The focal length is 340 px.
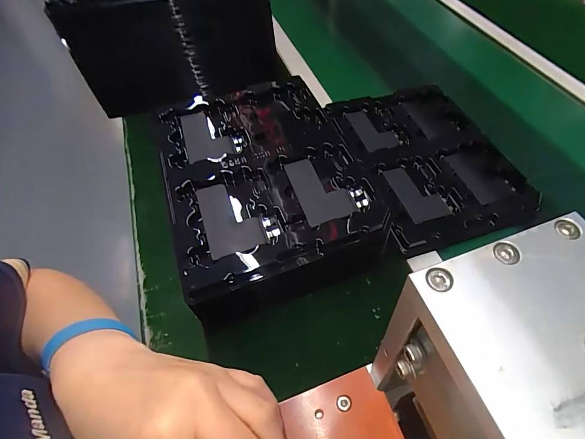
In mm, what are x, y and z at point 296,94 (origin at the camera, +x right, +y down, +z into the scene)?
(7, -179, 492)

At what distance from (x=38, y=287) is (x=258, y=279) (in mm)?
197

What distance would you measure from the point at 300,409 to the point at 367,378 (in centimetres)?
4.7

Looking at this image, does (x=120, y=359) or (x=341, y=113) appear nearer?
(x=120, y=359)

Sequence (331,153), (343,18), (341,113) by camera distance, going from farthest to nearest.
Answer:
(343,18) > (341,113) > (331,153)

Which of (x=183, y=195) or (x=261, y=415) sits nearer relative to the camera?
(x=261, y=415)

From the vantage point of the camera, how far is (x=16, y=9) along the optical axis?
52.8cm

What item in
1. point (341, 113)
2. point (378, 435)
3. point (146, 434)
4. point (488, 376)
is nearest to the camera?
point (488, 376)

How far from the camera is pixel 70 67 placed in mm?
580

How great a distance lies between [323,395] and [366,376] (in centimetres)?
3.1

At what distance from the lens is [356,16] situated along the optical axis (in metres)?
1.024

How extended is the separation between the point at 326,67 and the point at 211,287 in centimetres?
109.6

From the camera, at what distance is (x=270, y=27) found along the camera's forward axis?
602mm

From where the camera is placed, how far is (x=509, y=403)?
0.306 ft

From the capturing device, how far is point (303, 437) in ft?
0.691

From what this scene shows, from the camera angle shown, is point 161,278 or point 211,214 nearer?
point 211,214

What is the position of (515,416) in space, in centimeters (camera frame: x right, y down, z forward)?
(6.4, 5.6, 9.1)

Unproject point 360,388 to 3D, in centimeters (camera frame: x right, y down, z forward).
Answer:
(4.5, 11.0, 22.1)

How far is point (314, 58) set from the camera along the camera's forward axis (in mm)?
1318

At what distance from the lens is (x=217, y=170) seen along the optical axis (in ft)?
1.305

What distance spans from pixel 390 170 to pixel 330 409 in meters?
0.337

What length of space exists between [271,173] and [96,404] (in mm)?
266

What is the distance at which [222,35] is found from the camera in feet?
2.051
